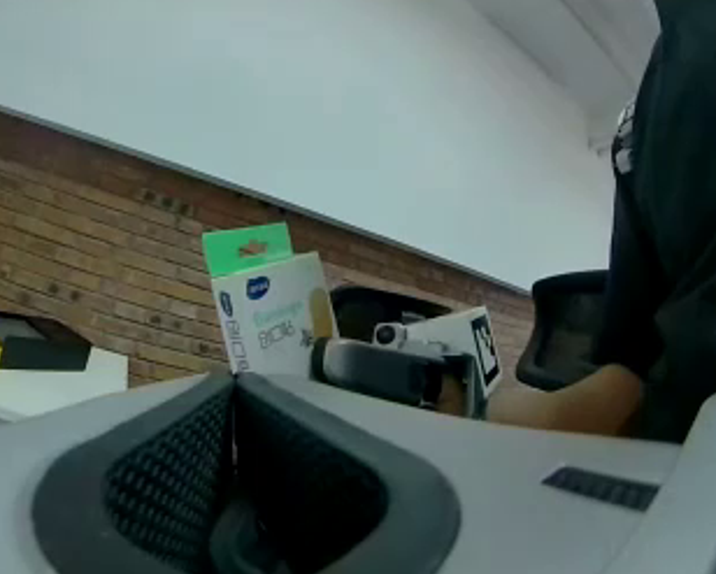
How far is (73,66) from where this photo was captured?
2.367ft

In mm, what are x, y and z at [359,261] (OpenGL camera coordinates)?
(7, 109, -1575)

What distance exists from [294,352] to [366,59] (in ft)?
5.351

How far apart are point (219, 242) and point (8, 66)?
125.2 cm

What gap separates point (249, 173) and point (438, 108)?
110.3 centimetres

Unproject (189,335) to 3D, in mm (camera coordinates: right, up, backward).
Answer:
(-574, -195, -1160)

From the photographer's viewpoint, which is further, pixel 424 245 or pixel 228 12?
pixel 424 245

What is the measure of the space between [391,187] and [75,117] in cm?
125.1

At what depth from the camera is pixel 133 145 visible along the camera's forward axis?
879 mm

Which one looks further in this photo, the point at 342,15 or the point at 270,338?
the point at 342,15

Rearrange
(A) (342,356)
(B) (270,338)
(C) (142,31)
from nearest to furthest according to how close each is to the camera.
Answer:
(B) (270,338) < (A) (342,356) < (C) (142,31)

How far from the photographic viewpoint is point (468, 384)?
265mm

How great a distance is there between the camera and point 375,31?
4.853 ft

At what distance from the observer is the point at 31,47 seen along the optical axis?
62.1cm

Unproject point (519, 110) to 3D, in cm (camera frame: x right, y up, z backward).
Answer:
(112.7, 107.6, -218.6)

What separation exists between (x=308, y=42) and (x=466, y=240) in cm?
117.2

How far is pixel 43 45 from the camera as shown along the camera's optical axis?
2.113 feet

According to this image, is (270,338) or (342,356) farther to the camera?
(342,356)

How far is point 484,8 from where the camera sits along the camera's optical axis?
201.1 cm

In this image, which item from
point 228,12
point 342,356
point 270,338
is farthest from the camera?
point 228,12

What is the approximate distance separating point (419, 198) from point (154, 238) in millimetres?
1129

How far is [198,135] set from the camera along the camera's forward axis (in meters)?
1.004

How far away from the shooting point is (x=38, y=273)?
839 millimetres
